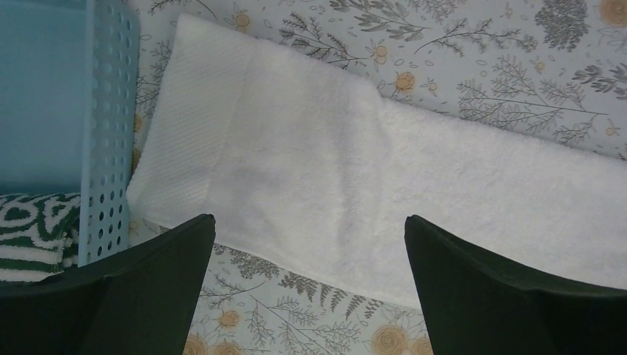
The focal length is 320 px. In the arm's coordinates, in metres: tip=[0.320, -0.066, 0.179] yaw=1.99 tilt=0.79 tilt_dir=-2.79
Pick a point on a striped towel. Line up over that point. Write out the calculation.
Striped towel: pixel (38, 216)
Spot straight below the gripper: (300, 185)
Error right in the image ~ -0.206 m
Error up in the image ~ -0.017 m
Image right, in the arm's axes = (cos(yaw), sin(yaw)) = (cos(1.99), sin(1.99)) = (-0.407, 0.913)
Image up, in the arm's axes = (-sin(yaw), cos(yaw)) = (-0.913, -0.407)
Move = error right * image right + error up * image up = -0.206 * (-0.407, 0.913) + (-0.017) * (-0.913, -0.407) = (0.099, -0.181) m
Goal = tip + move = (0.320, -0.066) + (0.099, -0.181) = (0.419, -0.247) m
Length of the move = sqrt(0.099**2 + (-0.181)**2) = 0.206 m
Lined up to begin with (within 0.02 m)? 0.206 >= 0.02, so no
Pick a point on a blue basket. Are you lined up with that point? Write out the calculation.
Blue basket: pixel (68, 38)
Spot straight below the gripper: (300, 185)
Error right in the image ~ -0.216 m
Error up in the image ~ 0.139 m
Image right, in the arm's axes = (cos(yaw), sin(yaw)) = (cos(1.99), sin(1.99)) = (-0.407, 0.913)
Image up, in the arm's axes = (-sin(yaw), cos(yaw)) = (-0.913, -0.407)
Move = error right * image right + error up * image up = -0.216 * (-0.407, 0.913) + 0.139 * (-0.913, -0.407) = (-0.039, -0.254) m
Goal = tip + move = (0.320, -0.066) + (-0.039, -0.254) = (0.281, -0.320) m
Length of the move = sqrt((-0.039)**2 + (-0.254)**2) = 0.257 m
Lined up (within 0.02 m)? 0.257 >= 0.02, so no
